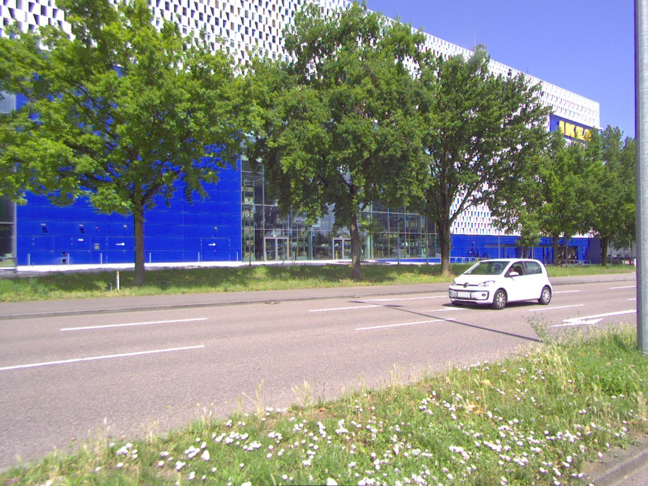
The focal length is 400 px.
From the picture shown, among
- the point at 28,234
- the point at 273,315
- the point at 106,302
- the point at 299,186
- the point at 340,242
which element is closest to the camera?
the point at 273,315

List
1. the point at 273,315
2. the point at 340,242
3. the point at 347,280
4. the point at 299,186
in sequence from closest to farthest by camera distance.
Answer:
the point at 273,315, the point at 299,186, the point at 347,280, the point at 340,242

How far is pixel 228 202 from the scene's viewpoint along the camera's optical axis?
36296mm

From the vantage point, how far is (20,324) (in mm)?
9120

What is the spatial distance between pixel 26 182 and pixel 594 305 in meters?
19.3

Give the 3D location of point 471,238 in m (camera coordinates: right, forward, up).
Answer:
(20.46, 55.63, 0.63)

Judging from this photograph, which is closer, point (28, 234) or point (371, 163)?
point (371, 163)

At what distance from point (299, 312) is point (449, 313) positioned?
12.8 feet

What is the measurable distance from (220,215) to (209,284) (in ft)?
60.3

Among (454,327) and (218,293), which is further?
(218,293)

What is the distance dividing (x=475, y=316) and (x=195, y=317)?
6.77 meters

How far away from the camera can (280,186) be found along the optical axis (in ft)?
85.3

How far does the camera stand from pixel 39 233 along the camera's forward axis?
2842 centimetres

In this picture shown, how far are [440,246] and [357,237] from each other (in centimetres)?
765

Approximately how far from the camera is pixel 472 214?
55.6 meters

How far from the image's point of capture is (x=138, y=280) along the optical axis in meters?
17.4

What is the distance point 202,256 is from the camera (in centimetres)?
3488

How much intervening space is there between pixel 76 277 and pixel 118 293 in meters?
5.10

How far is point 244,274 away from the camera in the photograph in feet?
72.2

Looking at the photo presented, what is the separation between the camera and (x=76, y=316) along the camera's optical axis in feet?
33.4

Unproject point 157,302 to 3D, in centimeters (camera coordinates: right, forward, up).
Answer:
(-541, 1288, -187)

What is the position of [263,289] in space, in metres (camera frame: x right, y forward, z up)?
(-2.59, 16.84, -1.90)

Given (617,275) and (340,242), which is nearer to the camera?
(617,275)
